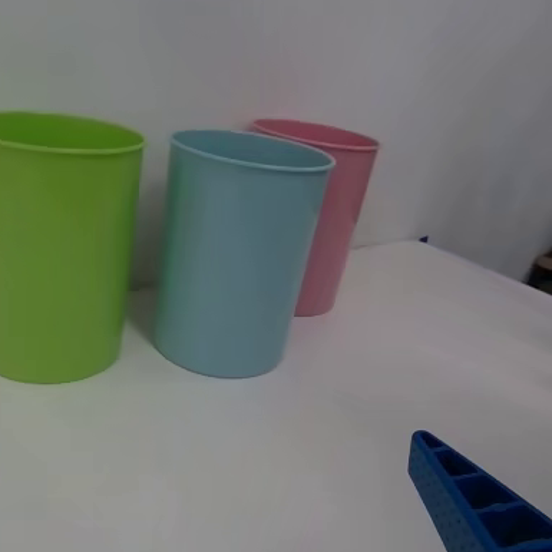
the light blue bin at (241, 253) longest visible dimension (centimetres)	25.7
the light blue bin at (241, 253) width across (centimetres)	13.5
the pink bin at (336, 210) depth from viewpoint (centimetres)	63.3
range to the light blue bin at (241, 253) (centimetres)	49.4
